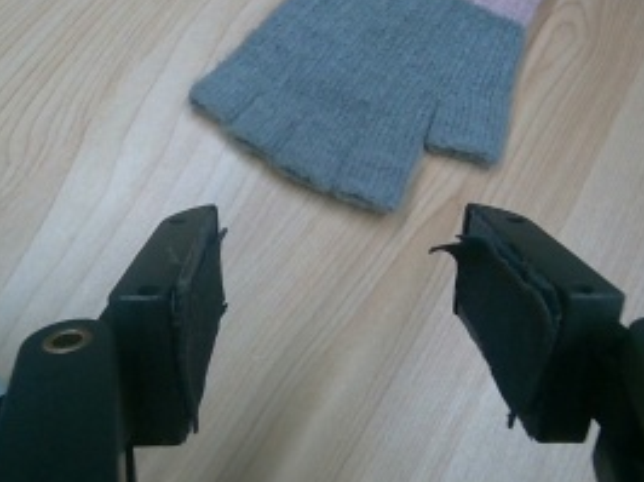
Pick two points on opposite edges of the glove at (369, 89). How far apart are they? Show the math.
Physical size ≈ 13.0 cm
Endpoints: (192, 89), (512, 89)
Size in the image = 512 − 192 = 320 px
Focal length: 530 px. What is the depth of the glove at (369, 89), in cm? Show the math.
Depth = focal length × physical size / size in the image = 530 × 13.0 / 320 = 21.5 cm
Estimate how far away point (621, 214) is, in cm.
19.9
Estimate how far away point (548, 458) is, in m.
0.167
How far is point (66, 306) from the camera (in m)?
0.178
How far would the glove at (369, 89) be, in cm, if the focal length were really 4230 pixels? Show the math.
Depth = focal length × physical size / size in the image = 4230 × 13.0 / 320 = 171.8 cm
